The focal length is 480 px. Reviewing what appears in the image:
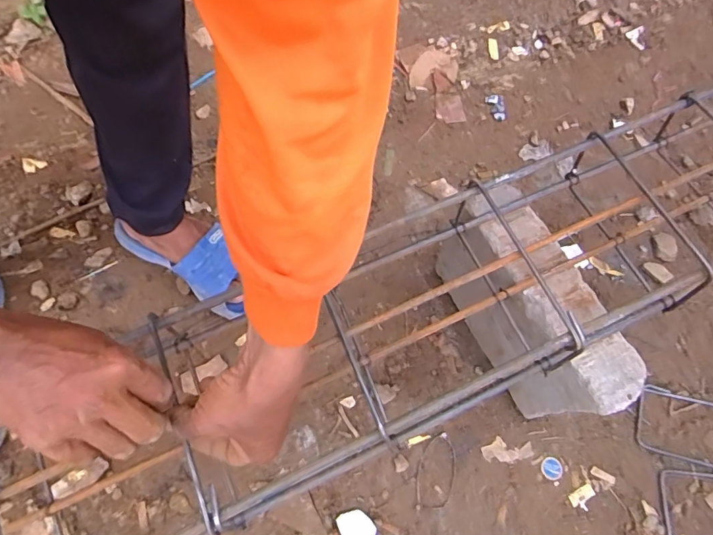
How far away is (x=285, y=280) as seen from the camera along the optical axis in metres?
0.280

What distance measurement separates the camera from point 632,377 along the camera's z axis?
0.480m

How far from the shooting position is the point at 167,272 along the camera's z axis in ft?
2.424

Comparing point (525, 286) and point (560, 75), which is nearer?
point (525, 286)

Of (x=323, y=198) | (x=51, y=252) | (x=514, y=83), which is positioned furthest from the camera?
(x=514, y=83)

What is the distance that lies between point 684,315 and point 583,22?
2.131 feet

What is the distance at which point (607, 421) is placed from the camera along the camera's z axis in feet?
2.142

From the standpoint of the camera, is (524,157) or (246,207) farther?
(524,157)

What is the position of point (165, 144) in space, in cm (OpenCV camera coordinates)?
(-22.9, -14.7, 59.4)

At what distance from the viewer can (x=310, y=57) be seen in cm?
21.7

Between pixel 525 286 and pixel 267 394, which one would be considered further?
pixel 525 286

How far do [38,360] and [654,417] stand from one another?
2.356 feet

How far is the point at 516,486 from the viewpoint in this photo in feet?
2.009

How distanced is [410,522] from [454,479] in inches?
3.00

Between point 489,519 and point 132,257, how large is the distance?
625 mm

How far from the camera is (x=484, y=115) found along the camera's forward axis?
91.0 centimetres

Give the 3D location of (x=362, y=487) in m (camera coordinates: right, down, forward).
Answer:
(0.009, 0.280, 0.611)

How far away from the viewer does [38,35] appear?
0.949 meters

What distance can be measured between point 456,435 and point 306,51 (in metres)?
0.550

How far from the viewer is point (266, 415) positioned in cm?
33.1

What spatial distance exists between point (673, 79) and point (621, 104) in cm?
13.4

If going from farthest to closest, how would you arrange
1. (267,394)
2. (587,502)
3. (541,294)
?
(587,502), (541,294), (267,394)

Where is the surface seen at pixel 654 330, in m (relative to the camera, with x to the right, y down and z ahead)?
(0.442, 0.094, 0.703)
